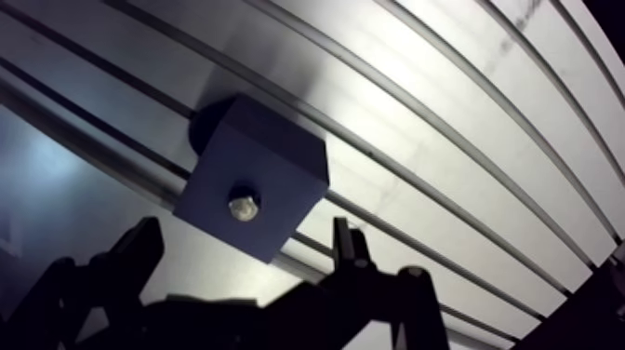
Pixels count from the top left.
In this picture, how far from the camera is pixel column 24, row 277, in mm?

339

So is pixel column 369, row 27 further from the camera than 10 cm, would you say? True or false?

True

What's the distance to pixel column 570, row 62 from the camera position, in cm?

23.3

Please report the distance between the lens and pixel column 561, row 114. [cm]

25.5

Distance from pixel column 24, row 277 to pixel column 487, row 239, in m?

0.546

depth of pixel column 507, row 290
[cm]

35.3

